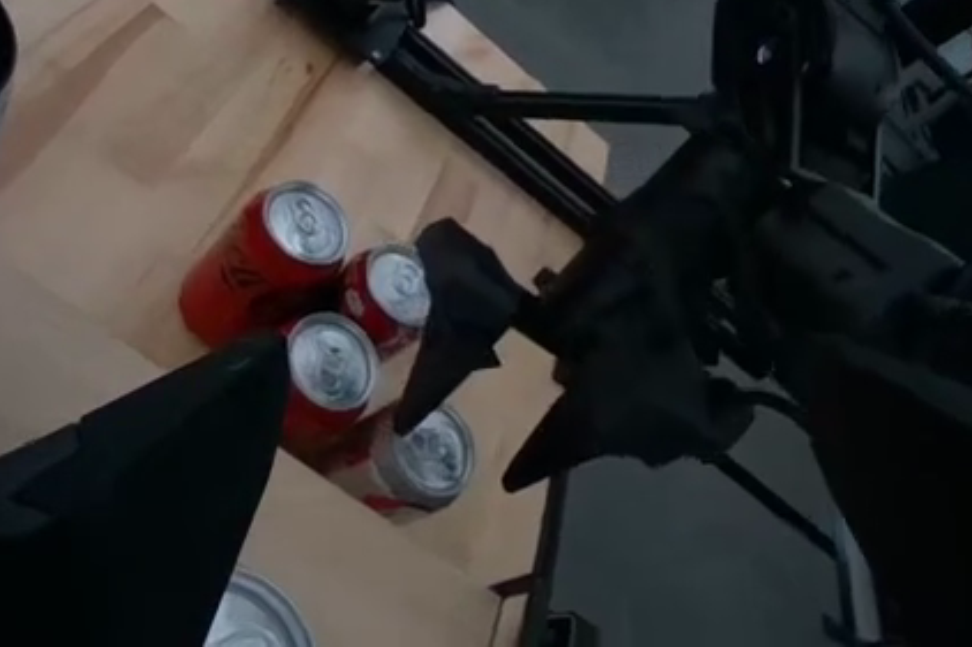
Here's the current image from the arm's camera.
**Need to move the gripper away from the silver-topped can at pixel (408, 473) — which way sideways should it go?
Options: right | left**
right

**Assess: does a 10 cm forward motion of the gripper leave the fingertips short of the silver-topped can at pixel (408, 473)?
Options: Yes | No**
Yes

